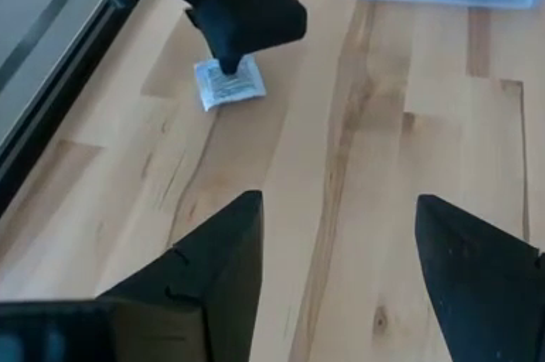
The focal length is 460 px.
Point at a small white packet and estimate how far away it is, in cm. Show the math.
Position in the image: (228, 84)
Edges: (198, 88), (259, 71)
Span in the image = √((259 − 198)² + (88 − 71)²) = 63 px
Actual span ≈ 5.3 cm
Depth = focal length × actual span / span in the image = 460 × 5.3 / 63 = 38.7 cm
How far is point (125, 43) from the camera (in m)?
0.42
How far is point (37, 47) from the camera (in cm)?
173.4
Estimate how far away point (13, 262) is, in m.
0.31
